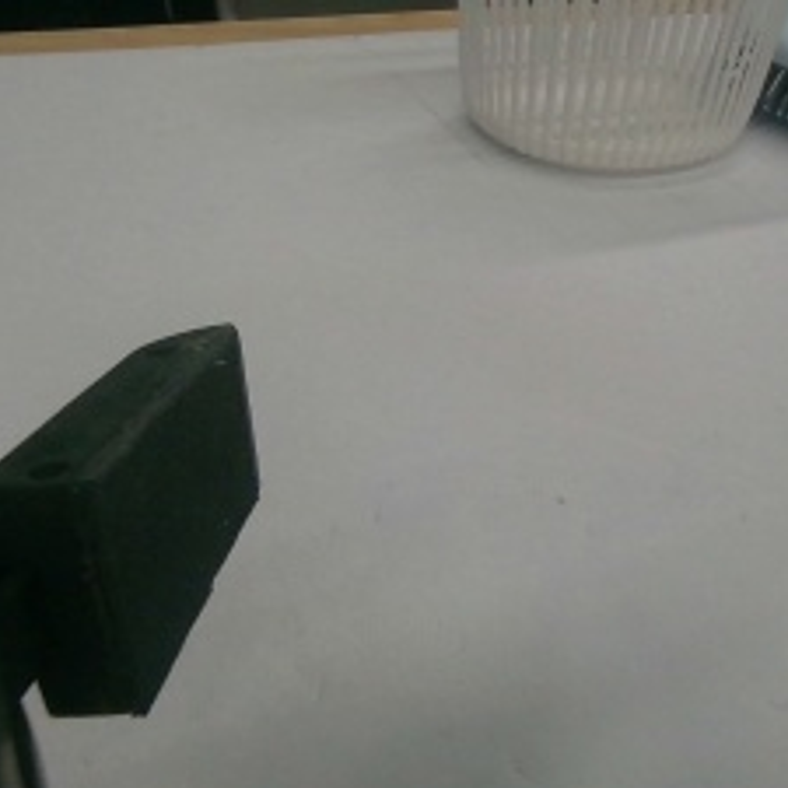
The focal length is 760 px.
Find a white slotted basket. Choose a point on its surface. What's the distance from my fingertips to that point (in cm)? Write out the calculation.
Where the fingertips would meet: at (541, 387), depth: about 10.8 cm
White slotted basket: at (607, 82), depth: about 27.4 cm
Ahead = object depth - fingertip depth = 27.4 - 10.8 = 16.6 cm
Right of the fingertips: about 3.1 cm
Down from the fingertips: about -11.8 cm
Straight-line distance = sqrt(ahead^2 + right^2 + down^2) = sqrt(16.6^2 + 3.1^2 + (-11.8)^2) = 20.6 cm
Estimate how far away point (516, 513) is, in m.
0.17
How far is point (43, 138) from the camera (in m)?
0.28
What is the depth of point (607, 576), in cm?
16.2
